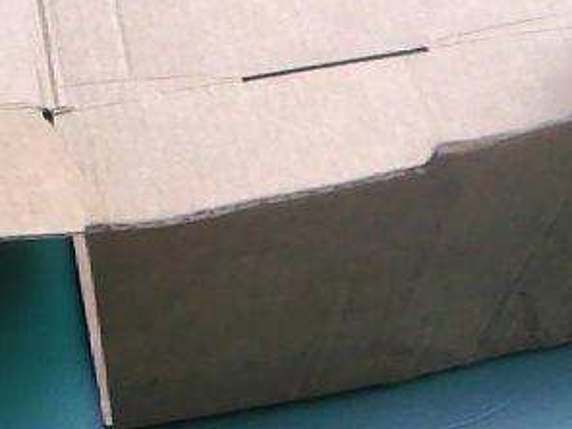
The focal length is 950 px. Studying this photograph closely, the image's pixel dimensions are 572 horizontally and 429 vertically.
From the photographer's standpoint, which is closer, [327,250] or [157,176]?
[327,250]

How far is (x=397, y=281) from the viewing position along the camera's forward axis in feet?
0.692

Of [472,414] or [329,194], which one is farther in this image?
[472,414]

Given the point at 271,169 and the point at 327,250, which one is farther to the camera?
the point at 271,169

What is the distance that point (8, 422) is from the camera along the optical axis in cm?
23.8

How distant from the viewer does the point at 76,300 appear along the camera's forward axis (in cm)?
25.6

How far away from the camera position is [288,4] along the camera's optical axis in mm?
314

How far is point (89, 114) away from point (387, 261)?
124 mm

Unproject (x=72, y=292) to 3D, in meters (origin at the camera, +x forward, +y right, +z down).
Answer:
(0.258, -0.059, 0.022)

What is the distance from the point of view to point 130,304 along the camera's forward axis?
0.636 feet

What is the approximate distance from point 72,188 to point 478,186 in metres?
0.118

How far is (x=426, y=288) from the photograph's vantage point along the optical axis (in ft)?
0.711

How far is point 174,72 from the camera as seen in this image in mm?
298

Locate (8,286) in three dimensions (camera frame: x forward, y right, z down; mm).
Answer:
(257, -76, 20)

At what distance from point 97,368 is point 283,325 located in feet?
0.196

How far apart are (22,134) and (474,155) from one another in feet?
0.472

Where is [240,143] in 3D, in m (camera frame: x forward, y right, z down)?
(0.286, -0.014, -0.021)

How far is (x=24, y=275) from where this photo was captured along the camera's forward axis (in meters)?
0.259

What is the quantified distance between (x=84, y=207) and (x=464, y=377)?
0.111 meters

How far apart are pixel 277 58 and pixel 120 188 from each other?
6.7 centimetres

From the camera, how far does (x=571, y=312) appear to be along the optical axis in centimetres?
24.5
